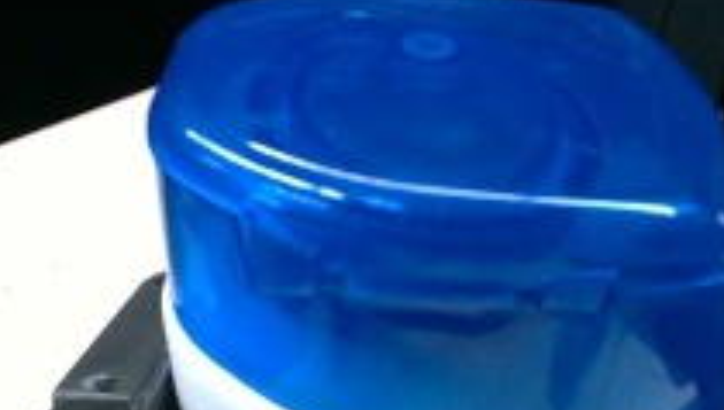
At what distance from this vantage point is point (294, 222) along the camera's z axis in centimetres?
5.8

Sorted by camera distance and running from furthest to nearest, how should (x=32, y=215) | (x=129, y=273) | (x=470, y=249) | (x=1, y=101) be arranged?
(x=1, y=101) → (x=32, y=215) → (x=129, y=273) → (x=470, y=249)

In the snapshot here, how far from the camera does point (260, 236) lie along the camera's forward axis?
0.193 ft

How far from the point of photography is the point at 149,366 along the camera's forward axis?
73 mm

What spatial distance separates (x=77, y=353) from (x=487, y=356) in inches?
11.76

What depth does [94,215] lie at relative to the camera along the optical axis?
39.0 cm

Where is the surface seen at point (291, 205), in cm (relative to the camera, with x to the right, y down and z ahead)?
(-0.5, 0.0, 5.8)

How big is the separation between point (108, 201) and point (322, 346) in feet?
1.187

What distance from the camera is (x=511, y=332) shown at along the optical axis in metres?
0.059

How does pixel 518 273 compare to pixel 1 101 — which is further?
pixel 1 101

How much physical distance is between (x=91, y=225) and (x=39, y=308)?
0.057 m

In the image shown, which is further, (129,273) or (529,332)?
(129,273)

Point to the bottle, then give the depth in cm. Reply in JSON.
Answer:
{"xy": [443, 346], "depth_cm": 5.9}

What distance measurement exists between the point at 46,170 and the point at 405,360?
1.320 ft

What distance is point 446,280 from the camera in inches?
2.25

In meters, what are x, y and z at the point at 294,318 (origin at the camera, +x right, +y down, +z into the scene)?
(-0.005, 0.009, 0.060)

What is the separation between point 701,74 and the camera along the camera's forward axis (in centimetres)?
126.5

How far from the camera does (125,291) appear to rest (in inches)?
13.75
